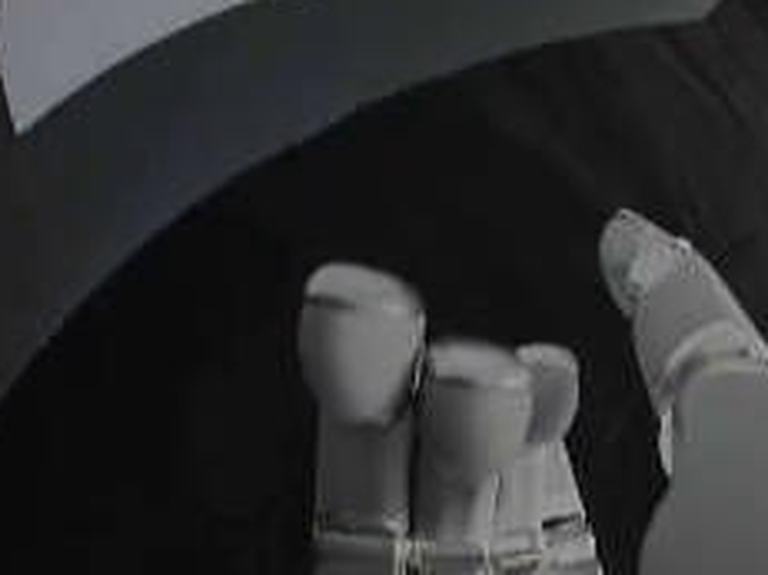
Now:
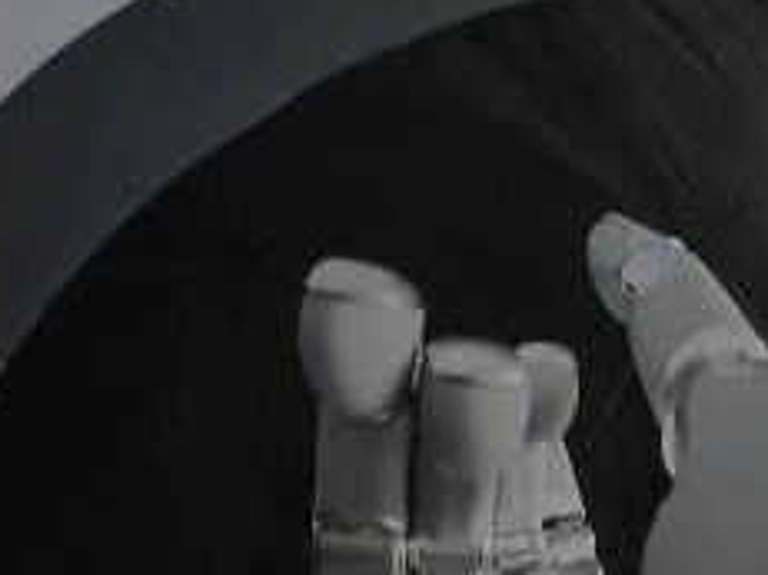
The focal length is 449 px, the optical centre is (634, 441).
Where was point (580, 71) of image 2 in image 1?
[600, 103]
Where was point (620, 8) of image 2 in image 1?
[639, 44]
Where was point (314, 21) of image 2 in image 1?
[379, 47]
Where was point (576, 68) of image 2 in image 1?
[597, 100]
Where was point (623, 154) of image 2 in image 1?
[638, 186]
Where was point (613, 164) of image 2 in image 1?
[629, 195]
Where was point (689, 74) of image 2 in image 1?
[704, 111]
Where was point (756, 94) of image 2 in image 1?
[767, 133]
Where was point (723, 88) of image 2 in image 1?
[735, 126]
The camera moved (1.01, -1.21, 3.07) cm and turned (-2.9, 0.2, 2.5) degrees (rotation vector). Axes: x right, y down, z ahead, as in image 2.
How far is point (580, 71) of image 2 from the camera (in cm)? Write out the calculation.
In image 1: (600, 103)
Lens distortion: too large to triangulate
Depth: about 85.2 cm
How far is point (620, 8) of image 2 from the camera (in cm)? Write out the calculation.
In image 1: (639, 44)
Lens distortion: too large to triangulate
Depth: about 99.1 cm
